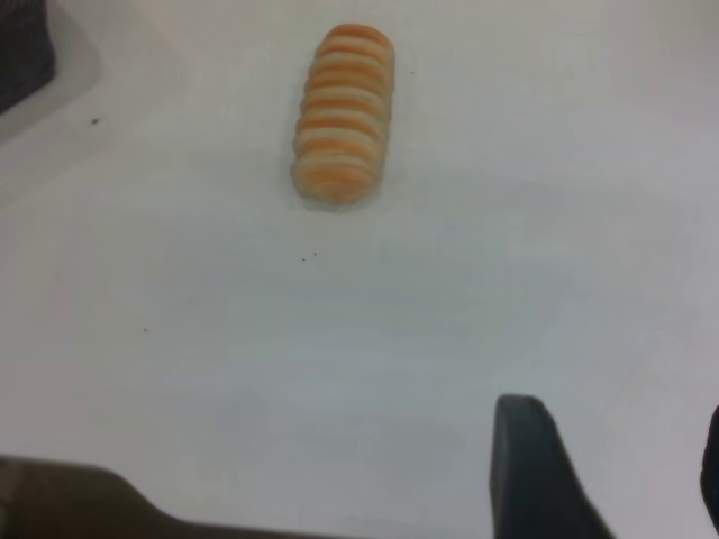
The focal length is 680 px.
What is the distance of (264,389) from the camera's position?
1.407 feet

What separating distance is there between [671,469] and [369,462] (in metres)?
0.182

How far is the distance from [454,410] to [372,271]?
0.356ft

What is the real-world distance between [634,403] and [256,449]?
0.236m

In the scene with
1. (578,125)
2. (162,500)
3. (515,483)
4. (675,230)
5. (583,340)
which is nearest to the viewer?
(515,483)

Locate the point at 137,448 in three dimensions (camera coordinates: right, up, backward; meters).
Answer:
(-0.129, -0.104, -0.411)

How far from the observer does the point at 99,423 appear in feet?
1.368

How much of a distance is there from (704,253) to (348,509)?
0.989 feet

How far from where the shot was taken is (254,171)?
1.639 ft

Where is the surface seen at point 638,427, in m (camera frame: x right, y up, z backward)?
(0.176, -0.094, -0.426)

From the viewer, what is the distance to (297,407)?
42.5 cm

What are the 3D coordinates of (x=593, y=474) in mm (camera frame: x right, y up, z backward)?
(144, -119, -413)

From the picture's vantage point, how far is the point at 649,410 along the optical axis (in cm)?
43.1

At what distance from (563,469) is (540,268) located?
0.387 metres

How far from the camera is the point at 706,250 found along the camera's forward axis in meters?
0.482

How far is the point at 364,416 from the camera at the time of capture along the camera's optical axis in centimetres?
42.3

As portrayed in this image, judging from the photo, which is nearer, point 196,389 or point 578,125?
point 196,389

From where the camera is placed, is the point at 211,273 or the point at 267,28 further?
the point at 267,28

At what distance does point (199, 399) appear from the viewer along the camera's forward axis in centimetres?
42.5

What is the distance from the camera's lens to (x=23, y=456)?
16.04 inches

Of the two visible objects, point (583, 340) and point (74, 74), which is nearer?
point (583, 340)

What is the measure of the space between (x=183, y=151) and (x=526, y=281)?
0.264m

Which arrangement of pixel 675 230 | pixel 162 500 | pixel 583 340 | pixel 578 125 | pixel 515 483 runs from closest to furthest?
pixel 515 483 → pixel 162 500 → pixel 583 340 → pixel 675 230 → pixel 578 125
